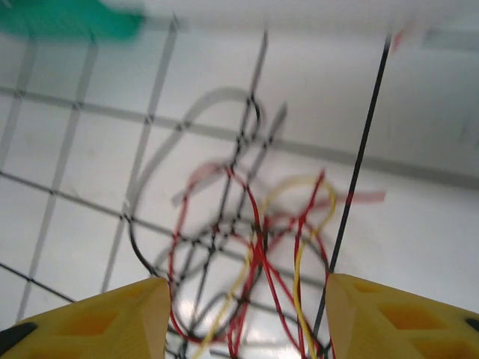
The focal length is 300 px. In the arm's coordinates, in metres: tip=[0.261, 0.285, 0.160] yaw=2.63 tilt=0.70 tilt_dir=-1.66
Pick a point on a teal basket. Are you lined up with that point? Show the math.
Teal basket: at (39, 19)
Going straight down, the gripper lands at: (306, 255)
Gap right in the image ≈ -0.213 m
Gap up in the image ≈ 0.207 m
Image right, in the arm's axes = (cos(yaw), sin(yaw)) = (cos(2.63), sin(2.63)) = (-0.872, 0.490)
Image up, in the arm's axes = (-sin(yaw), cos(yaw)) = (-0.490, -0.872)
Move = gap right × image right + gap up × image up = -0.213 × (-0.872, 0.490) + 0.207 × (-0.490, -0.872) = (0.084, -0.285) m
New position = tip + move = (0.261, 0.285) + (0.084, -0.285) = (0.345, 0.000) m
Distance to move = √(0.084² + (-0.285)²) = 0.297 m
Lined up (within 0.02 m)? 0.297 ≥ 0.02, so no
